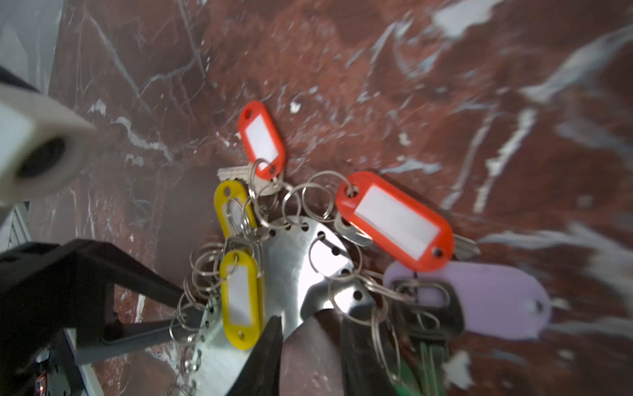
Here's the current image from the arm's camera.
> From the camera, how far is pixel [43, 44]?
39.3cm
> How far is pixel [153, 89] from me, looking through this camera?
19.5cm
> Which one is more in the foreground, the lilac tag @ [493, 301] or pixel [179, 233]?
the lilac tag @ [493, 301]
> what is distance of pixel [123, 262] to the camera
13.2cm
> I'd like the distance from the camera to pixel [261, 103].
13.0cm
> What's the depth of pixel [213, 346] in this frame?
12.9cm
